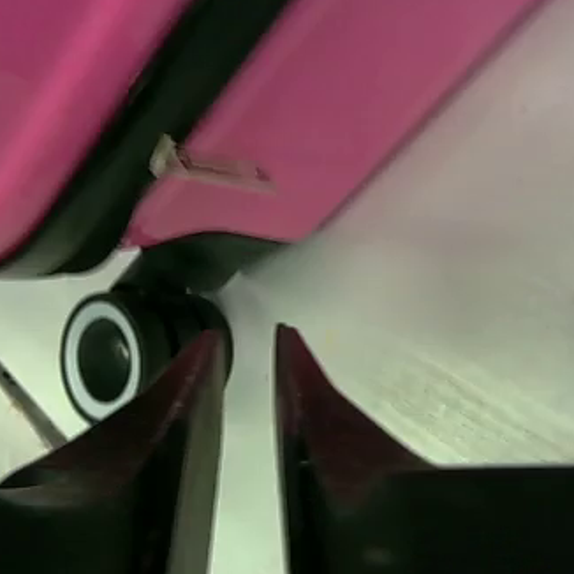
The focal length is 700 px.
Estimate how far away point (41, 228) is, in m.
0.185
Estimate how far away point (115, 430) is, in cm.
8.9
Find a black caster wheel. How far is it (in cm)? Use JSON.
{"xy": [122, 333], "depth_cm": 26.7}
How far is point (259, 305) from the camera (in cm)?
28.3
